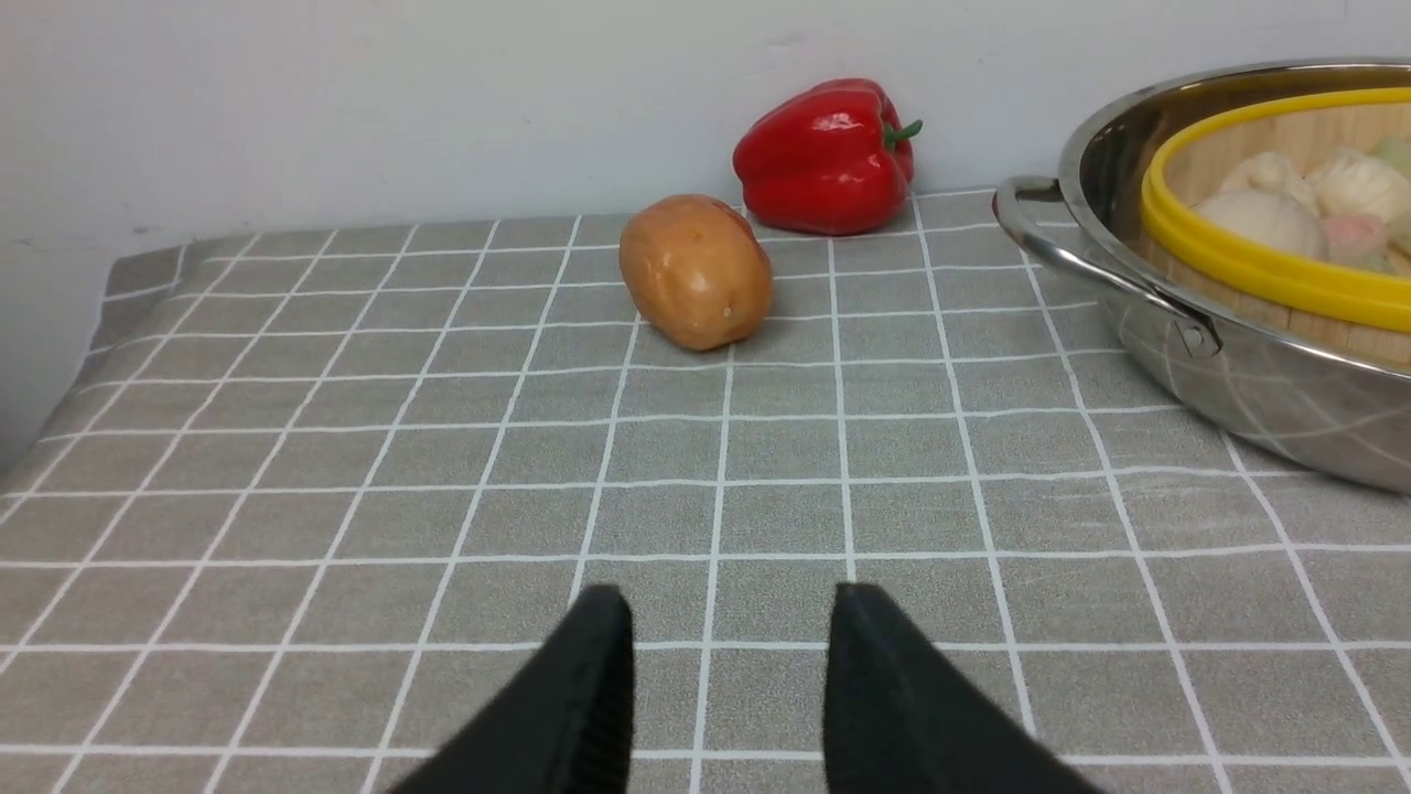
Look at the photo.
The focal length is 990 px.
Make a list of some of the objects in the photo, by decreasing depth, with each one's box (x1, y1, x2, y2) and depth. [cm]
- red bell pepper: [732, 78, 922, 236], 49.2 cm
- brown potato: [618, 194, 773, 352], 41.5 cm
- white garlic bulb: [1217, 151, 1318, 213], 39.4 cm
- white garlic bulb: [1307, 147, 1411, 223], 37.8 cm
- white garlic bulb: [1194, 189, 1329, 261], 33.8 cm
- metal bowl: [993, 60, 1411, 494], 30.7 cm
- yellow rimmed bowl: [1139, 87, 1411, 363], 28.7 cm

